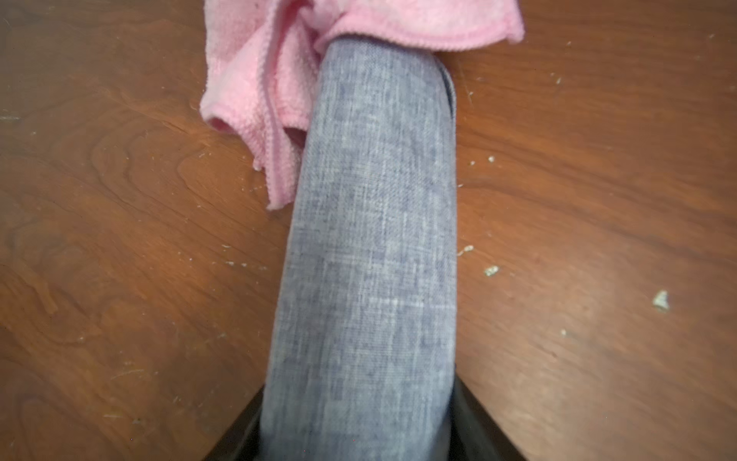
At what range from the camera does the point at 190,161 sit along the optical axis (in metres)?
0.153

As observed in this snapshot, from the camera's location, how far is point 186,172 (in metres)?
0.152

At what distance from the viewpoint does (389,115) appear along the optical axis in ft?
0.282

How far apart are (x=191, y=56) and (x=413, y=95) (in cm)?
17.0

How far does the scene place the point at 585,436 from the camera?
0.290ft

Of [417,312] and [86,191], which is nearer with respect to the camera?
[417,312]

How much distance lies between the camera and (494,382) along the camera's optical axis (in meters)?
0.097

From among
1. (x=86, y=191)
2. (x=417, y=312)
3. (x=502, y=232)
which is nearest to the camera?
(x=417, y=312)

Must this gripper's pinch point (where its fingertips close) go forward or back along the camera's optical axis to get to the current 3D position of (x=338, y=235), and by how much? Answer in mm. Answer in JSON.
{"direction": "back", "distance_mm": 20}

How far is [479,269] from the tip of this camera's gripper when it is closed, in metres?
0.062

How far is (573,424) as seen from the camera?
0.090m

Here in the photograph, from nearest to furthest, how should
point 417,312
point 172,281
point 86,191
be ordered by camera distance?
1. point 417,312
2. point 172,281
3. point 86,191

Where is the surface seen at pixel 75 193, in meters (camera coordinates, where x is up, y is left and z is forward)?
(0.026, 0.191, 0.171)

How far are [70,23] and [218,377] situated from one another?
309 mm

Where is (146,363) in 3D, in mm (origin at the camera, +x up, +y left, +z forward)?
(-61, 111, 131)

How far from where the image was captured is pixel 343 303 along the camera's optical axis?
0.227ft

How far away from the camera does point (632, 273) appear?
9.6 cm

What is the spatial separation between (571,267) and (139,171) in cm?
23.5

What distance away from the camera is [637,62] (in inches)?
4.35

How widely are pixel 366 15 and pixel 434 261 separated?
81 millimetres

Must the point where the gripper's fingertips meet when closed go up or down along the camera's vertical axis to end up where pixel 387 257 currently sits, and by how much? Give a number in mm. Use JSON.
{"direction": "up", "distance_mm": 44}

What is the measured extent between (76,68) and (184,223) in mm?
180

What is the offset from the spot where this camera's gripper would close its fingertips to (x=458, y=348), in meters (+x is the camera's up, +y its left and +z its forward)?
(0.008, -0.037, 0.007)

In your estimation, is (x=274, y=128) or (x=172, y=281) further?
(x=172, y=281)

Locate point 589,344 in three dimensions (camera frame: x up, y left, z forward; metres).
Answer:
(-0.037, -0.082, 0.094)

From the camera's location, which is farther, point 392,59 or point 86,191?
point 86,191

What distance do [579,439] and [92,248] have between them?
256 mm
